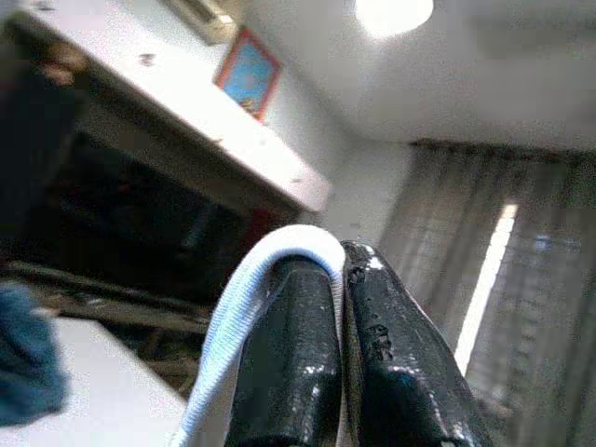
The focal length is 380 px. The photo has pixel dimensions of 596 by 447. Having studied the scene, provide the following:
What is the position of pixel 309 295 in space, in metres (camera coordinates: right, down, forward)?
(0.002, 0.014, 0.068)

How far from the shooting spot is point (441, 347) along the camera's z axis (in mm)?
61

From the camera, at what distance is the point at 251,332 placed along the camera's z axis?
6.8 centimetres

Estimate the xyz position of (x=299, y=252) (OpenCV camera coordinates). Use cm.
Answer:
(0.0, 0.7, 8.2)

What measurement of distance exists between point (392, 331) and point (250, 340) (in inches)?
0.97

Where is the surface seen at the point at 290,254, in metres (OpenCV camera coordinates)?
(-0.002, 0.008, 0.082)

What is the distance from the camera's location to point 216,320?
0.088 meters

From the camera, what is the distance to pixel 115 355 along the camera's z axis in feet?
3.564

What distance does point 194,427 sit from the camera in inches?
3.18

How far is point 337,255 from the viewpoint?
0.274ft

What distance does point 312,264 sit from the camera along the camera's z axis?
0.259 feet

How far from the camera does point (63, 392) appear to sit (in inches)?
30.90

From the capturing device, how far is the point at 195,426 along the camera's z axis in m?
0.080
